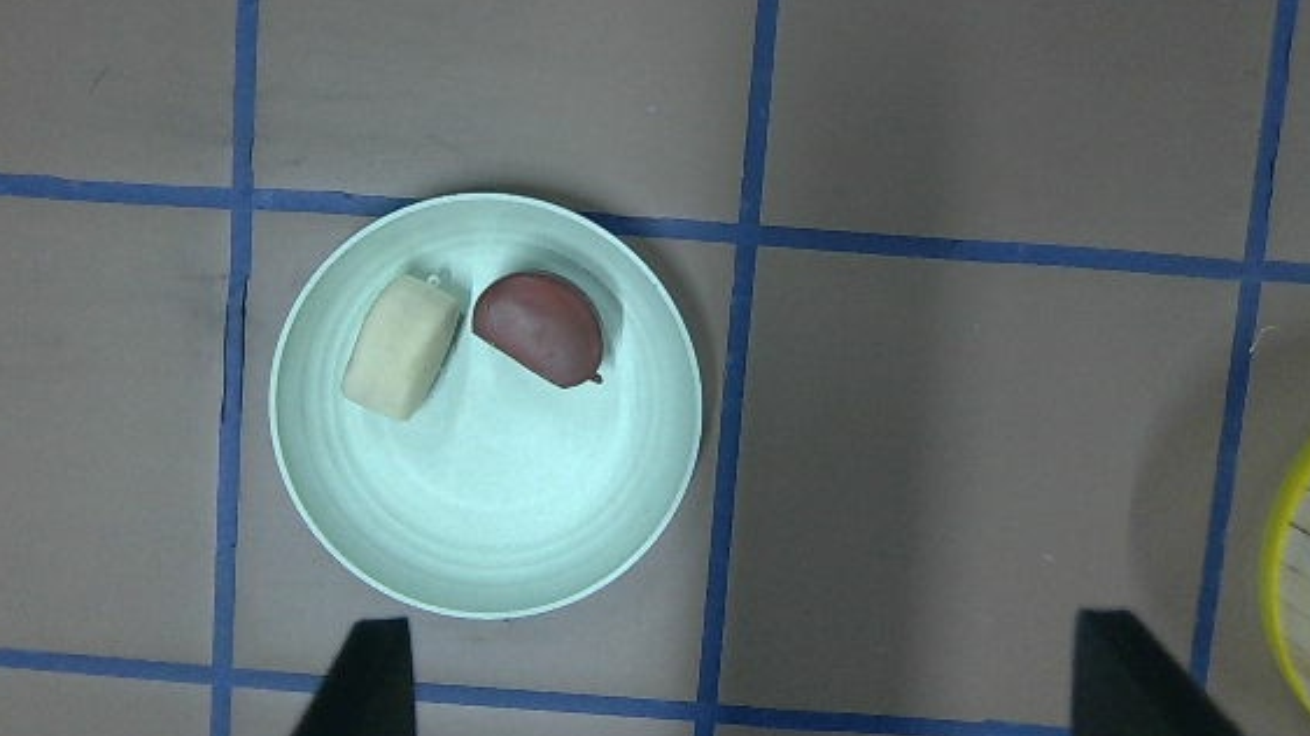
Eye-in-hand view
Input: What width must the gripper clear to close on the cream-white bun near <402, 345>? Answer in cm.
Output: 4
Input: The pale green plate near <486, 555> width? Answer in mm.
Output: 201
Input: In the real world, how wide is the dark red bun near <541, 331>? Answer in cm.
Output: 6
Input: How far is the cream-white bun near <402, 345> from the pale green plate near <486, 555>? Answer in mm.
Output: 120
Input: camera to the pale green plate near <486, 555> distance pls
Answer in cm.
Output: 53
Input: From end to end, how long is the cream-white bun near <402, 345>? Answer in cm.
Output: 7
